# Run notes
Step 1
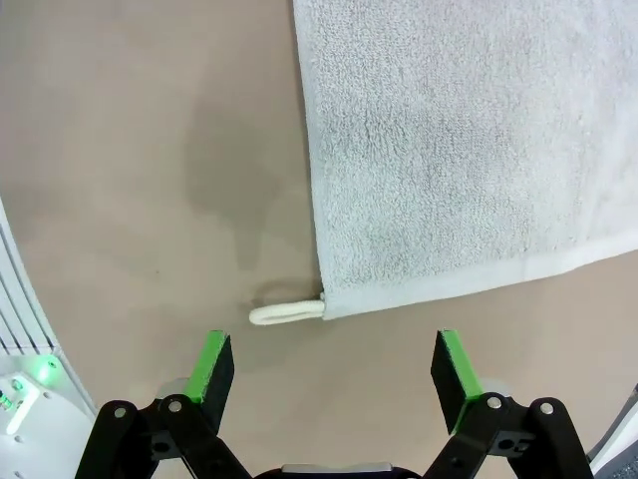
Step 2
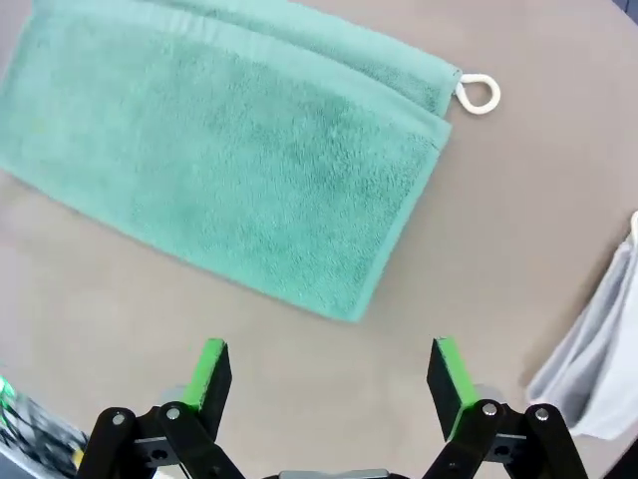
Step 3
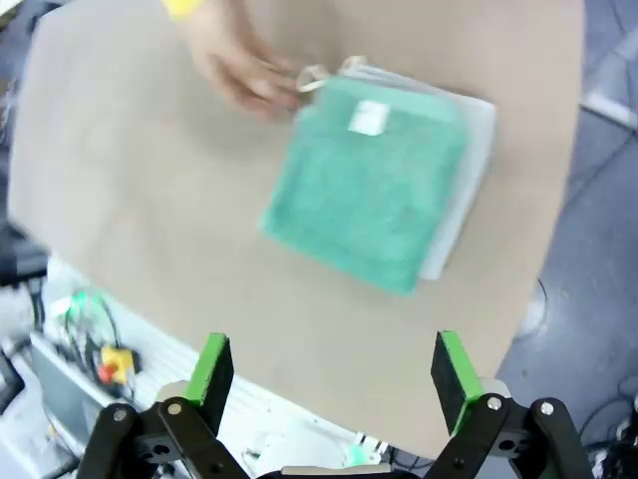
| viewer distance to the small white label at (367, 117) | 33.1 cm |
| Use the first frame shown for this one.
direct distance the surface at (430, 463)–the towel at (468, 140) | 27.2 cm |
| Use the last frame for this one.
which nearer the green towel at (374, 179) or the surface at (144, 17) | the green towel at (374, 179) |
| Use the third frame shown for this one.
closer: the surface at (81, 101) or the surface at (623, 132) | the surface at (81, 101) |
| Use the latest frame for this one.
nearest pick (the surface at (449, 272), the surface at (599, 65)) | the surface at (449, 272) |
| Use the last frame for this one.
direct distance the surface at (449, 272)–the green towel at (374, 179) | 13.5 cm |
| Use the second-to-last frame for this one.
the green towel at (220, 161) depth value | 22.4 cm |
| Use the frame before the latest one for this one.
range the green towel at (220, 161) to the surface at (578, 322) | 30.4 cm |
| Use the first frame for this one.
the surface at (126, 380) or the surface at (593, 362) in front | the surface at (126, 380) |
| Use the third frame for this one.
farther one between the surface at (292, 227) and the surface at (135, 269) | the surface at (135, 269) |
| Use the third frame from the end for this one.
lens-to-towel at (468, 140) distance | 15.8 cm |
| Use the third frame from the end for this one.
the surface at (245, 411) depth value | 20.9 cm |
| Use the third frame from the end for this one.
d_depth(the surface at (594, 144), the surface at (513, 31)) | 3.1 cm |
